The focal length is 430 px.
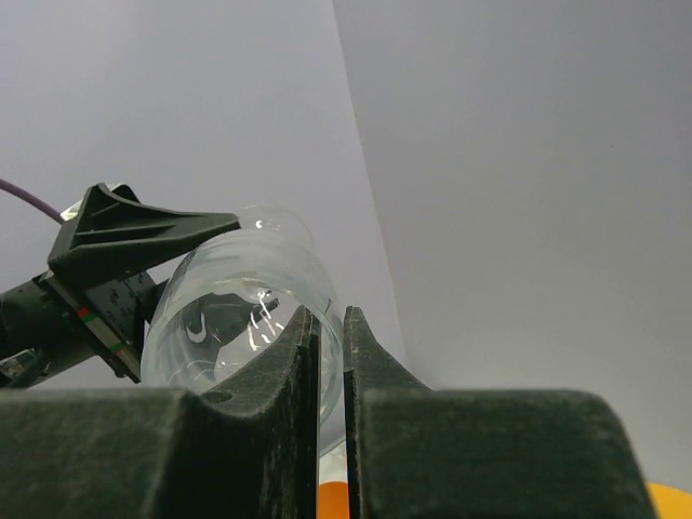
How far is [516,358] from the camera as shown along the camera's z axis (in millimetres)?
684

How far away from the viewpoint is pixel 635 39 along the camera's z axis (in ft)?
1.32

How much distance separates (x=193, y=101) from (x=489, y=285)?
0.52 meters

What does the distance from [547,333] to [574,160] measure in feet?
0.84

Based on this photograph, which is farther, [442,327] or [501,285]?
[442,327]

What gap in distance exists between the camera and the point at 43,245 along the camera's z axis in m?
0.51

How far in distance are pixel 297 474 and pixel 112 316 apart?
182mm

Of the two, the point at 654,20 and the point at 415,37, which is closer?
the point at 654,20

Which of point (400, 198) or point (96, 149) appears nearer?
point (96, 149)

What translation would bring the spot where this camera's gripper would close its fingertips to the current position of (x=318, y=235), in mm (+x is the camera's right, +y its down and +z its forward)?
(-49, -68, 605)

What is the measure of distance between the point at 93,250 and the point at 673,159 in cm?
50.1

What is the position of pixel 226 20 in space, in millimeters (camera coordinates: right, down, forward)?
(-179, -354, 612)

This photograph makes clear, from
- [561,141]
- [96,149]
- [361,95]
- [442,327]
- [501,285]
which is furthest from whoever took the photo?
[442,327]

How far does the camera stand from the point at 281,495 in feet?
0.22

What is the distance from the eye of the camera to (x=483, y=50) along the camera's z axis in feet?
1.74

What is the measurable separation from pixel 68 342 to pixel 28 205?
0.37 m

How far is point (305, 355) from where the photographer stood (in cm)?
9.9

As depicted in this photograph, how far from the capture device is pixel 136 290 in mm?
266

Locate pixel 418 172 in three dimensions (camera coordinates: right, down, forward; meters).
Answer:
(0.115, -0.149, 0.702)

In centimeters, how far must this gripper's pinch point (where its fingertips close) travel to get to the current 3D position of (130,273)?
11.6

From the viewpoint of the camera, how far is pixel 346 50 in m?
0.73

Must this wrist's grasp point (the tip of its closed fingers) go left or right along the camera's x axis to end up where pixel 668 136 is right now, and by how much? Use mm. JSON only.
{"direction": "right", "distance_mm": 319}

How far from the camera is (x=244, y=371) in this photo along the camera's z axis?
8.9 cm

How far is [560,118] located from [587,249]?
0.16 m

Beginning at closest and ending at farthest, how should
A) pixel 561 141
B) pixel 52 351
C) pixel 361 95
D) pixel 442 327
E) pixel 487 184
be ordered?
pixel 52 351 → pixel 561 141 → pixel 487 184 → pixel 361 95 → pixel 442 327

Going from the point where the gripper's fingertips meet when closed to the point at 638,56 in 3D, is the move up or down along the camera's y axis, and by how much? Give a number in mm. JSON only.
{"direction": "up", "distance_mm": 219}

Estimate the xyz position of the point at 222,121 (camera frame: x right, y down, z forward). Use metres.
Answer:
(-0.189, -0.209, 0.626)
